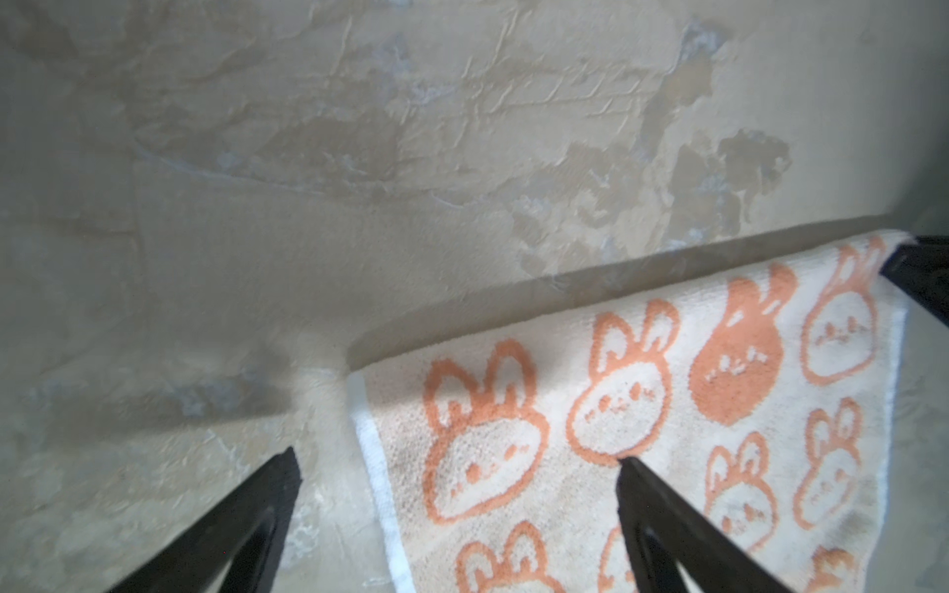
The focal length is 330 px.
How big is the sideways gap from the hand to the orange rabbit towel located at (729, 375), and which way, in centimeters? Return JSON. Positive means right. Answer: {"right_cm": 12.8}
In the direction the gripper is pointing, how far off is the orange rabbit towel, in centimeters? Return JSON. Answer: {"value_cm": 5.8}
